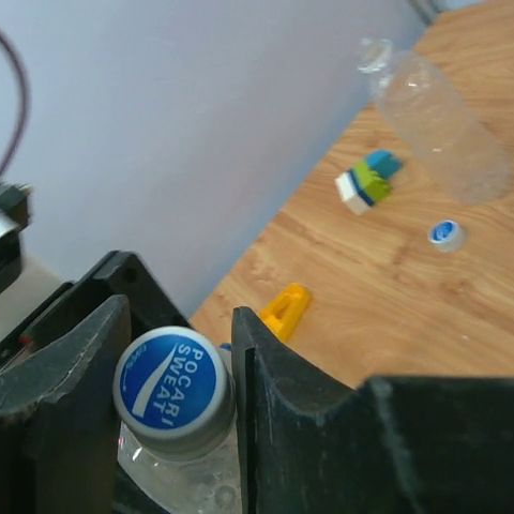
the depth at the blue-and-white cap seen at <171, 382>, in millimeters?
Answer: I'd say 110 mm.
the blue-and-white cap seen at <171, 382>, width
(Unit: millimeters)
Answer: That'd be about 27 mm.
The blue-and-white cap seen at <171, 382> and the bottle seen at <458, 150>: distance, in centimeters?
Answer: Straight line: 42.9 cm.
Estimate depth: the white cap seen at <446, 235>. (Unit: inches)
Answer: It's 18.2 in away.
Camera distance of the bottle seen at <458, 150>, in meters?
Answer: Roughly 0.432 m from the viewpoint.
